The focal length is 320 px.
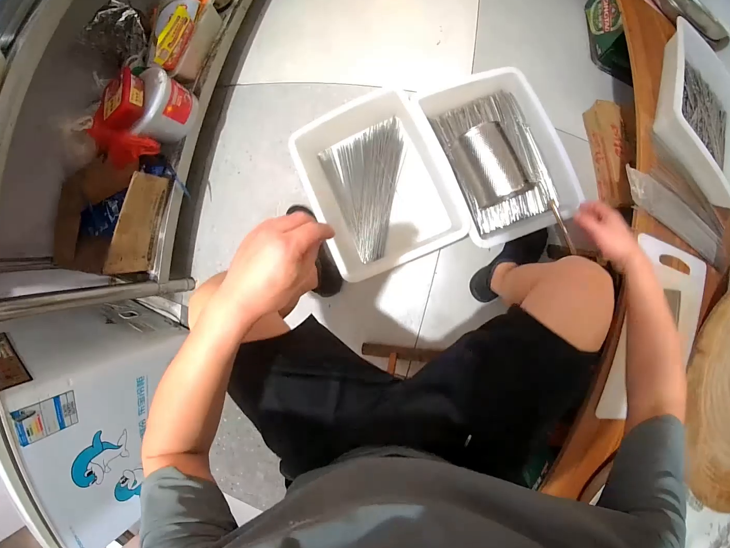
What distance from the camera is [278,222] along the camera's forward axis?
0.322 m

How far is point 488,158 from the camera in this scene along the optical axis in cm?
64.0

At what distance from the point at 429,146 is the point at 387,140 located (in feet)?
0.537

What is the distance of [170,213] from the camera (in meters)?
0.783

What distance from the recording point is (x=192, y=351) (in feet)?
0.909

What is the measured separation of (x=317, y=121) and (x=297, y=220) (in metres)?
0.540

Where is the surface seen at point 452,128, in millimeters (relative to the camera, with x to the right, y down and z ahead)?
(232, -386, 760)

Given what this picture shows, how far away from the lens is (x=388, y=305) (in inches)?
33.42

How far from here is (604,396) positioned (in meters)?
0.465

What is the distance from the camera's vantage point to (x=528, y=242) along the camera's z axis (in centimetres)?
74.4

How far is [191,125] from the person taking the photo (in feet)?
2.469

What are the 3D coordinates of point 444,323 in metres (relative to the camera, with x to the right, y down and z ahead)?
(0.213, 0.130, 0.825)

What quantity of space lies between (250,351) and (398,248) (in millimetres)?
505

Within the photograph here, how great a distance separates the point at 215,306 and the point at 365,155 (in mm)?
668

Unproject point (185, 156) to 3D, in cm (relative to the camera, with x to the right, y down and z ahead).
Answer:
(-51.2, -34.7, 77.2)

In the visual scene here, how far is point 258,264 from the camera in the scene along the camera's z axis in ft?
0.945

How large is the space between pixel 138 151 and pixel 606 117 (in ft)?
4.039

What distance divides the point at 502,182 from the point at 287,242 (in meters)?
0.539
